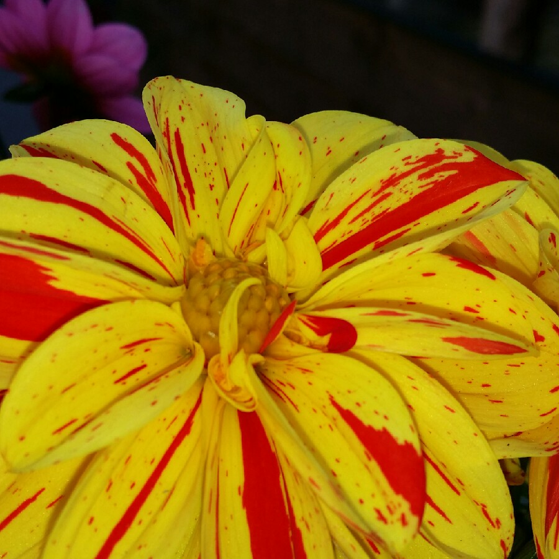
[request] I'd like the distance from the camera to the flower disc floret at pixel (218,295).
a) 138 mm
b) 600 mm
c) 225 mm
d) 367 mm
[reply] c) 225 mm
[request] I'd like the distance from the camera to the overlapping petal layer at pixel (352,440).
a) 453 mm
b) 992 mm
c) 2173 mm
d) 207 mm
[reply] d) 207 mm
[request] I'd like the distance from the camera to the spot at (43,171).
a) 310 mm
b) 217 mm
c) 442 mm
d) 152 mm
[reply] b) 217 mm
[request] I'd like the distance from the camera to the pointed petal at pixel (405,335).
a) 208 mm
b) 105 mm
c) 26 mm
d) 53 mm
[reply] a) 208 mm
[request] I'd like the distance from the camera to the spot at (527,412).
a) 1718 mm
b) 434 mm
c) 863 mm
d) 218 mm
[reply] d) 218 mm
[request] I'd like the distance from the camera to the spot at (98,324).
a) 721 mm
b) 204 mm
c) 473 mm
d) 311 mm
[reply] b) 204 mm
